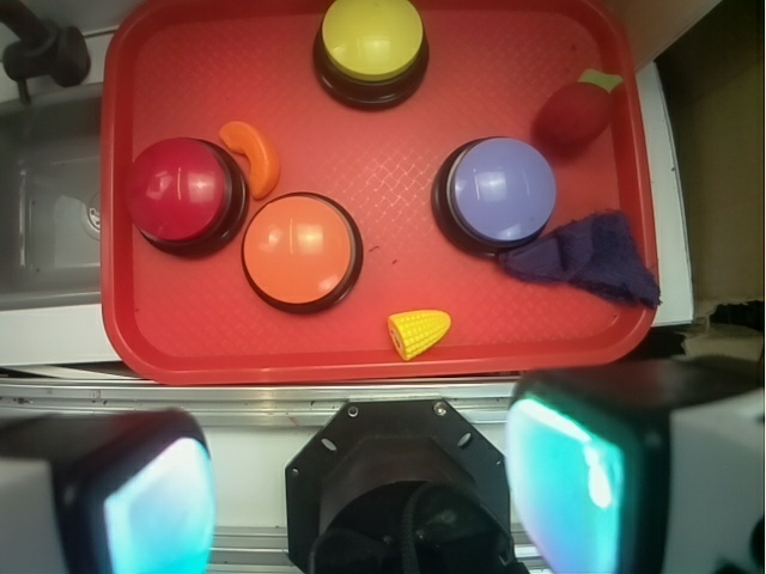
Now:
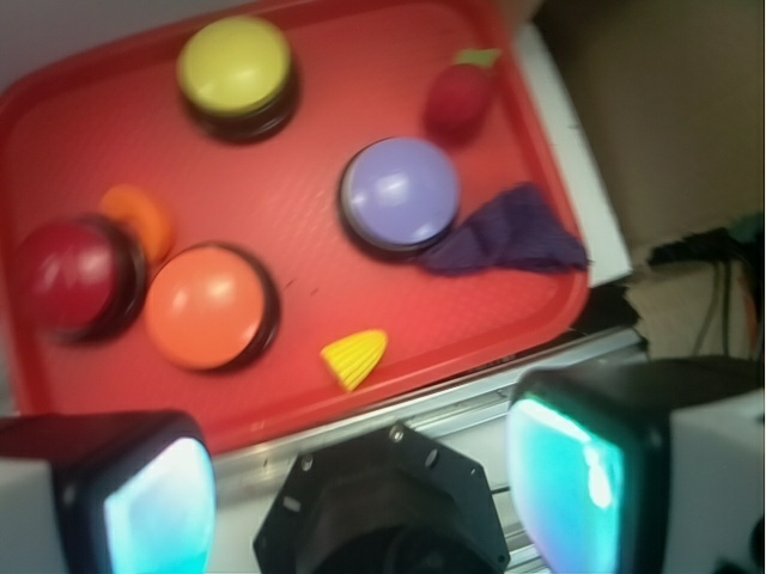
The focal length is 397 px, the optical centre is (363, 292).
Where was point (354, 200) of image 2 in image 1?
[454, 187]
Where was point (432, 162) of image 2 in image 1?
[537, 169]
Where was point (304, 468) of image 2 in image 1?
[350, 414]
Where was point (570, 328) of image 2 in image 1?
[623, 358]
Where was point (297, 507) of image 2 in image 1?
[333, 448]
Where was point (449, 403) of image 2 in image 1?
[490, 396]
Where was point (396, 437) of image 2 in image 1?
[440, 411]
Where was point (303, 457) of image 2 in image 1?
[351, 405]
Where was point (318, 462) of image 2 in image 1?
[363, 413]
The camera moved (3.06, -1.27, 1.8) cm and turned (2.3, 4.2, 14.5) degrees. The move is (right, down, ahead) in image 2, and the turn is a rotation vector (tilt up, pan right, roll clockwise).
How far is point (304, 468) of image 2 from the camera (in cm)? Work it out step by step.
In image 1: (350, 414)
Lens distortion: small
Corrected for the turn = (350, 414) rotated by (-2.3, -4.2, -14.5) degrees = (354, 435)
Shift in x = 354 - 304 = 50 px
Pixels from centre = 354 - 363 = -9 px
Depth = (focal length * move right - pixels from centre * move ahead) / shift = (397 * 3.06 - (-9) * 1.8) / 50 = (1214.82 - (-16.2)) / 50 = 1231.02 / 50 = 24.6 cm
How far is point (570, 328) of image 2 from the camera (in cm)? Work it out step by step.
In image 1: (623, 358)
Lens distortion: too large to triangulate
Estimated depth: about 29.0 cm
